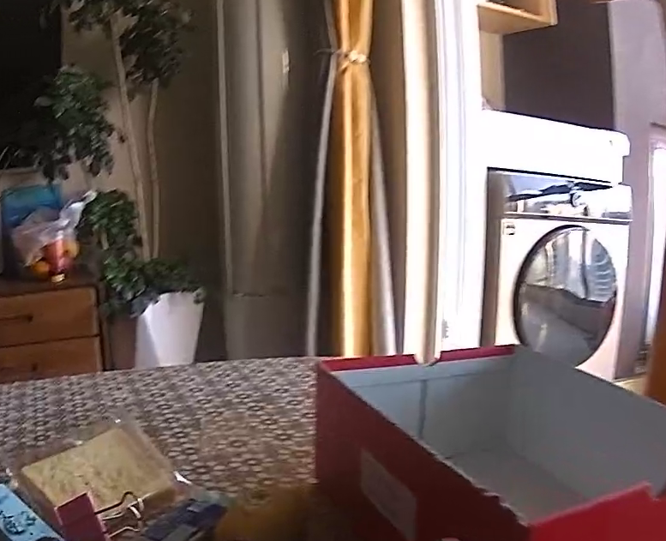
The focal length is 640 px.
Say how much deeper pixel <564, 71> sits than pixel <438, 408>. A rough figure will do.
6 ft behind.
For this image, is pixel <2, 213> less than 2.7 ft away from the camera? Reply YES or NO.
NO
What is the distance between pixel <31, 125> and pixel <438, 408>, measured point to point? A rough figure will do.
That's roughly 5 ft.
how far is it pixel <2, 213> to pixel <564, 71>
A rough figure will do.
Straight line: 7 ft.
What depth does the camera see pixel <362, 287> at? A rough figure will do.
It's 6 ft away.
